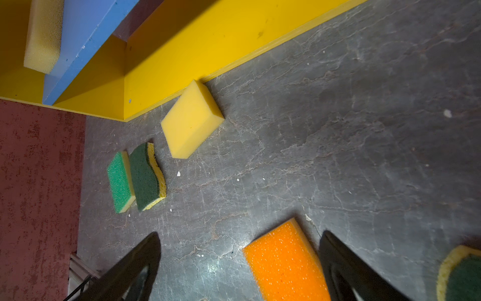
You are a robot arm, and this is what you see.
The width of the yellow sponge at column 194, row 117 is 0.100 m.
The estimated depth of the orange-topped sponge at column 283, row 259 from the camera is 0.172 m.
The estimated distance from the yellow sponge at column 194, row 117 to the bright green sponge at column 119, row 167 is 0.263 m.
